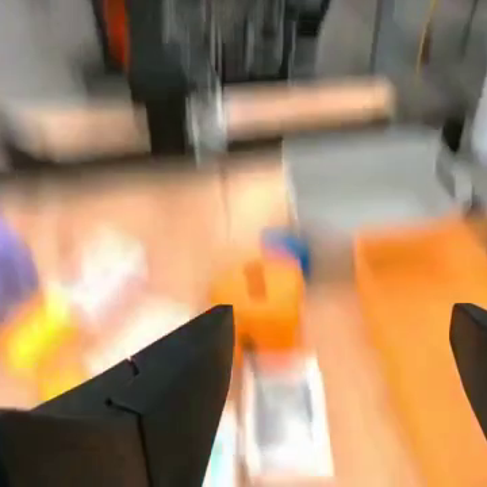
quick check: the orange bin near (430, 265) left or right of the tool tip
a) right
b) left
a)
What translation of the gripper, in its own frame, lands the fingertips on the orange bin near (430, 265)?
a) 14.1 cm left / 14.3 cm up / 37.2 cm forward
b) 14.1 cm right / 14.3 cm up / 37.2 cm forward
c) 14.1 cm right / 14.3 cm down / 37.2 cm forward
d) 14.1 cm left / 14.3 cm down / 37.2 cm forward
c)
